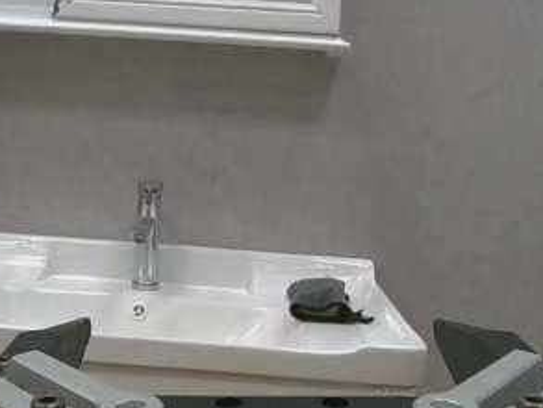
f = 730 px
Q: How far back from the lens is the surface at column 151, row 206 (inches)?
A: approx. 48.8 in
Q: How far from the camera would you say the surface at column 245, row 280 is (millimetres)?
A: approx. 1316 mm
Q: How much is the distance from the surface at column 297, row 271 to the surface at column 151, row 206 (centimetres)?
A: approx. 28.8 cm
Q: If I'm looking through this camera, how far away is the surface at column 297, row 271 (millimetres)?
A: approx. 1314 mm
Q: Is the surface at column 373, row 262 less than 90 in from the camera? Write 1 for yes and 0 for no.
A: 1
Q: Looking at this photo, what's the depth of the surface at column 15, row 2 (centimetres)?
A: approx. 128.7 cm
